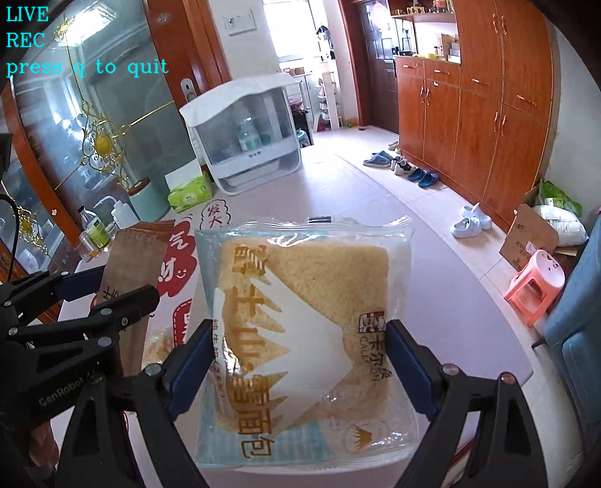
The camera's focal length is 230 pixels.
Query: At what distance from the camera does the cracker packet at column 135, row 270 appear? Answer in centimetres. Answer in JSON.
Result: {"value_cm": 12.8}
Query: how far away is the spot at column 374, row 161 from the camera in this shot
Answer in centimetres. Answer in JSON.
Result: {"value_cm": 195.4}
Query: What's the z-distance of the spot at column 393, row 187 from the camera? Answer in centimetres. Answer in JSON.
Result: {"value_cm": 169.0}
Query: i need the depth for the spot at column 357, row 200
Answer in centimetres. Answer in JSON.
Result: {"value_cm": 48.9}
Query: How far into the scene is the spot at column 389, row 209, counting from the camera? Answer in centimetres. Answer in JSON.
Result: {"value_cm": 45.3}
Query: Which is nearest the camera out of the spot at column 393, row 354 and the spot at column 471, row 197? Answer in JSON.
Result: {"value": "spot at column 393, row 354"}
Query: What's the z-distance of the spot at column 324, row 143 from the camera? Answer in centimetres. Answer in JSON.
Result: {"value_cm": 252.2}
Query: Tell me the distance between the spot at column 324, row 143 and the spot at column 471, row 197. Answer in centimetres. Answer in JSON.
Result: {"value_cm": 180.0}
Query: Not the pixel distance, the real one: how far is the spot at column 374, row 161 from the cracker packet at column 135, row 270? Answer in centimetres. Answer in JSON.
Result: {"value_cm": 219.8}
